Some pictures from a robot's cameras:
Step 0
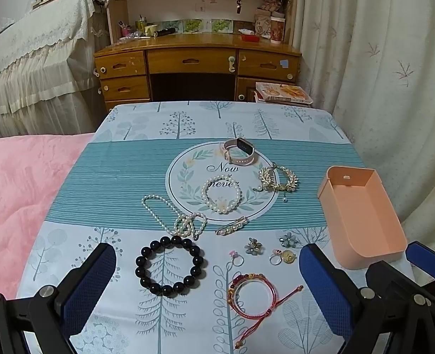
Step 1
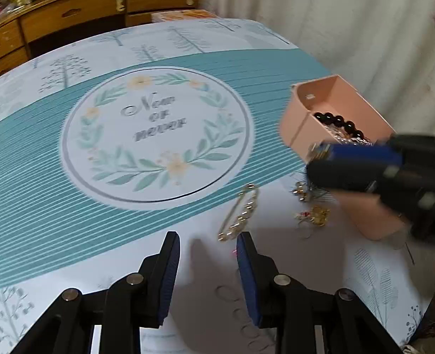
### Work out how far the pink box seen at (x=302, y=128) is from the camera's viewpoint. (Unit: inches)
7.4 inches

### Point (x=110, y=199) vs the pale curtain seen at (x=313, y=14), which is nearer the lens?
point (x=110, y=199)

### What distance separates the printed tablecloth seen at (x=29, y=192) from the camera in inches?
5.6 inches

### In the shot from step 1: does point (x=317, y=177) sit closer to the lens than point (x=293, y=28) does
yes

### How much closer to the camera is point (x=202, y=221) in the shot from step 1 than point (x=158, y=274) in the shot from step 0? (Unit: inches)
4.0 inches

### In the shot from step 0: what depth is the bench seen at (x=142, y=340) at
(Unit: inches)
7.6 inches

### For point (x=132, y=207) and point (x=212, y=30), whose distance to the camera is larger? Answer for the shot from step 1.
point (x=212, y=30)

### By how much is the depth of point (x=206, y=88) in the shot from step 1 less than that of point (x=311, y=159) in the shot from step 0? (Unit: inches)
7.4 inches

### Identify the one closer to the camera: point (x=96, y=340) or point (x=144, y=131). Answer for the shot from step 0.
point (x=96, y=340)

